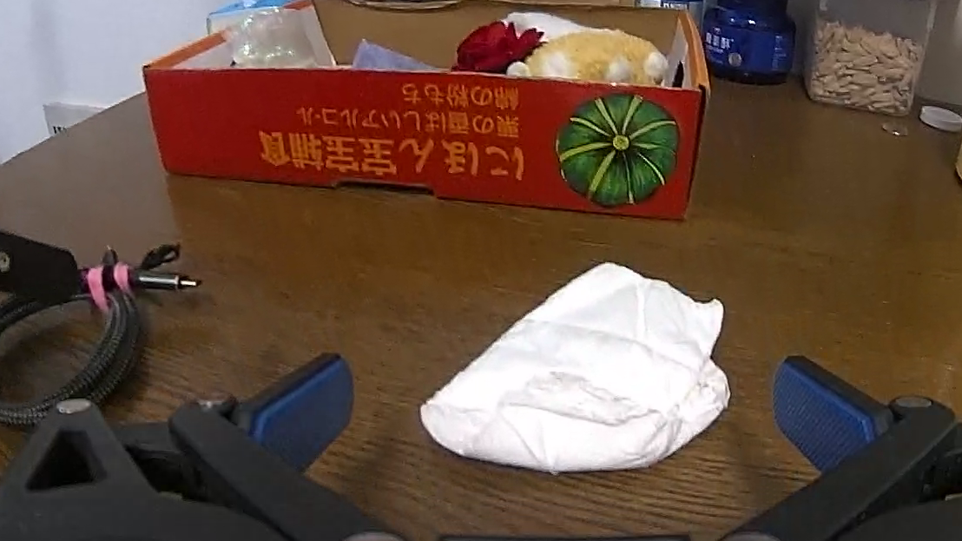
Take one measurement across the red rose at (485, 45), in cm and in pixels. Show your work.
True size: about 4.3 cm
Edge pixels: (459, 44), (534, 49)
Size in pixels = sqrt((534 - 459)^2 + (49 - 44)^2) = 75 px
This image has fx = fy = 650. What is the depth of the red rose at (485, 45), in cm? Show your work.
Distance from the camera = focal length * true size / size in pixels = 650 * 4.3 / 75 = 37.3 cm
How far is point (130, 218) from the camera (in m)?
0.30
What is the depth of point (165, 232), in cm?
29.3
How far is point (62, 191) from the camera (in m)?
0.33
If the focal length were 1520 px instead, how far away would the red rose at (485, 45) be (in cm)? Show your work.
Distance from the camera = focal length * true size / size in pixels = 1520 * 4.3 / 75 = 87.1 cm
